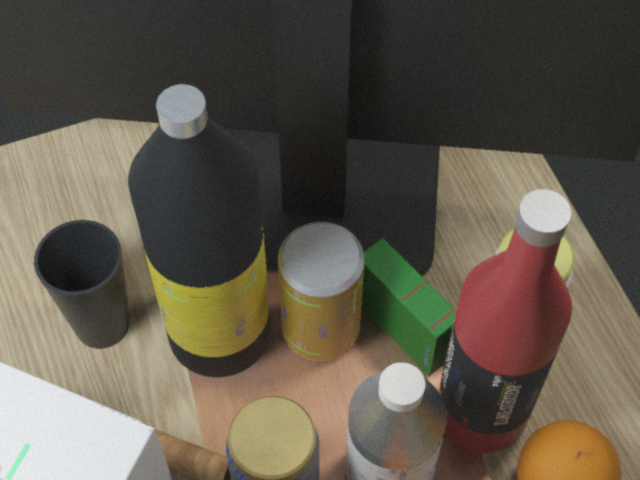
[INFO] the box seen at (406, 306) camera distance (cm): 88.4
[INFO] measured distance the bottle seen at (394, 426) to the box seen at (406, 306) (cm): 15.0
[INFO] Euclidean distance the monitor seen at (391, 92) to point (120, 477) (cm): 38.6
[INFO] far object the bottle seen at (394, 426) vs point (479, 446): point (479, 446)
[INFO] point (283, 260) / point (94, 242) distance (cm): 16.1
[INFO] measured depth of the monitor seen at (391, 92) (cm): 88.5
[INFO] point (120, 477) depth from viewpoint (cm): 65.4
